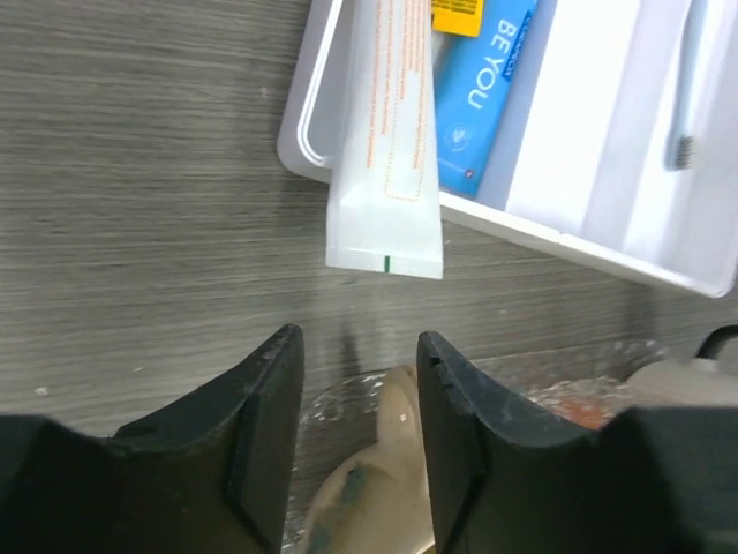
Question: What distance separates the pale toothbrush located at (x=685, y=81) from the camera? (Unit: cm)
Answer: 30.9 centimeters

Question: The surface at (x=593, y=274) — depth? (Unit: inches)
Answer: 12.0 inches

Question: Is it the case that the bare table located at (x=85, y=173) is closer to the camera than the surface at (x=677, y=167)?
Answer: yes

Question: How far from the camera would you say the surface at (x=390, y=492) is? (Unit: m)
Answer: 0.189 meters

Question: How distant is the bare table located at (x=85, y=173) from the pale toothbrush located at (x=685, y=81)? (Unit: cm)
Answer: 34.0 centimeters

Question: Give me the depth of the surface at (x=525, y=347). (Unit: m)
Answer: 0.292 meters

